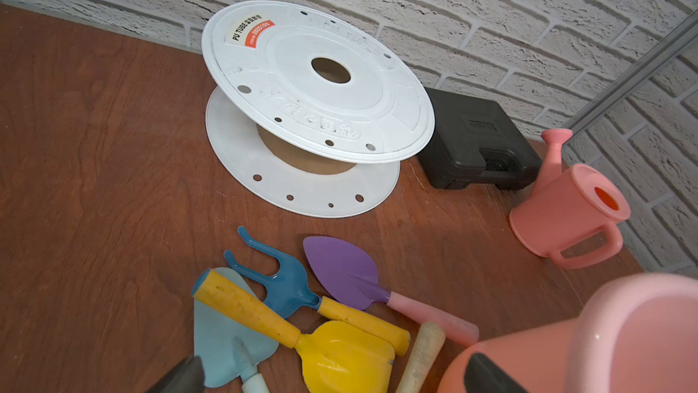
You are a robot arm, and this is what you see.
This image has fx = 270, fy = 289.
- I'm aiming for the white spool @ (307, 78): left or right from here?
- left
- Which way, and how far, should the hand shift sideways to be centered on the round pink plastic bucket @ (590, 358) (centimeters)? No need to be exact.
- right 13 cm
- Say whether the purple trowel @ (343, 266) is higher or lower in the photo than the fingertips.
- higher
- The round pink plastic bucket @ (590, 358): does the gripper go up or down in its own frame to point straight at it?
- down
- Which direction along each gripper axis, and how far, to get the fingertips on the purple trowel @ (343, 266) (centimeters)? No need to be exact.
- right 1 cm; down 11 cm; forward 19 cm
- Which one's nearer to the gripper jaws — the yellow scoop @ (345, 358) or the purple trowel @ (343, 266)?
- the yellow scoop
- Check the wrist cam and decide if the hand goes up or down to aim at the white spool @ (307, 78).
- up
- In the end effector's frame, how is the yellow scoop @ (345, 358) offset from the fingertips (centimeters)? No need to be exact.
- right 1 cm; down 15 cm; forward 11 cm
